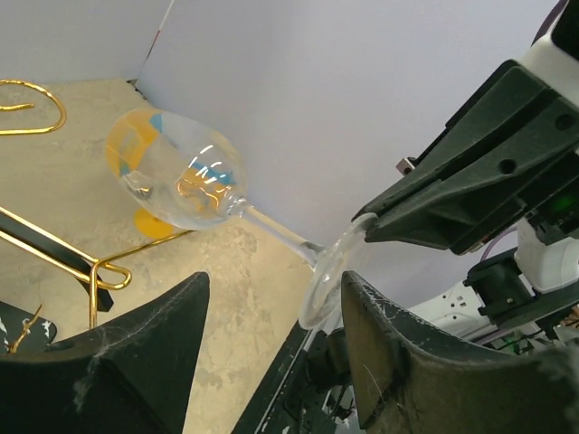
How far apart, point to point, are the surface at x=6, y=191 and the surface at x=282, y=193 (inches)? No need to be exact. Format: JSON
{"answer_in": 21}
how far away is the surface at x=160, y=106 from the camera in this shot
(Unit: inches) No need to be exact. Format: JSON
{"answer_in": 36}
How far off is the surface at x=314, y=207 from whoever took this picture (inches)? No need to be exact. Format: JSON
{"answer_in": 34}
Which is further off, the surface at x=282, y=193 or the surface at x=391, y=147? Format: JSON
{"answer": "surface at x=282, y=193"}
